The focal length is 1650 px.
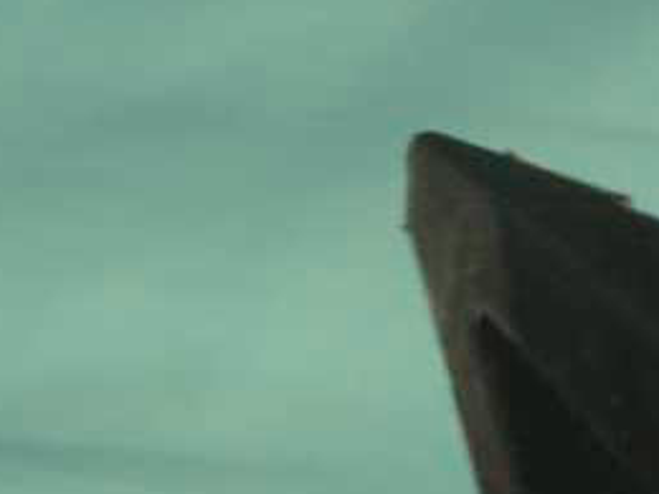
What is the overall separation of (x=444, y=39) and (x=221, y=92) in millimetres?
54

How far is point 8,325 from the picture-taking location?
16.81 inches

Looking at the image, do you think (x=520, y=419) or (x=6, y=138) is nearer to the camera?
(x=520, y=419)

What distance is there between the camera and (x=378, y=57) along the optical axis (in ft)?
1.285

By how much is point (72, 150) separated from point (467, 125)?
0.316 ft

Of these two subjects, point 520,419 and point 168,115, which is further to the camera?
point 168,115

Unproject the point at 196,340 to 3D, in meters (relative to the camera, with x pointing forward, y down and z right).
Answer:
(0.430, 0.024, -0.035)

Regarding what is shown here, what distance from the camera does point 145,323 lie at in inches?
16.82

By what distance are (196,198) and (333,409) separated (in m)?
0.071

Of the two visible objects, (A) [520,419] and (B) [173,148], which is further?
(B) [173,148]

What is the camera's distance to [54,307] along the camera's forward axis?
425 millimetres

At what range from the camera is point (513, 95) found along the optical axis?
397 millimetres

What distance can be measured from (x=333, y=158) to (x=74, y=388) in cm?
9.6

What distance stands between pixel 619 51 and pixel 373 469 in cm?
13.3

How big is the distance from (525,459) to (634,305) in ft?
0.102

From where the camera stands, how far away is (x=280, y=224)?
41.3 cm

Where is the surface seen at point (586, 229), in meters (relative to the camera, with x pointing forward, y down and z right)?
(0.122, -0.001, 0.018)

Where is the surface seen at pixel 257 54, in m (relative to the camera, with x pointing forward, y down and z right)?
(0.391, -0.046, -0.017)

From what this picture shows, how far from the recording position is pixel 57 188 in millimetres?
408

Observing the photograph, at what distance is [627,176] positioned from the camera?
16.04 inches

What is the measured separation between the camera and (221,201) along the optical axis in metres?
0.410
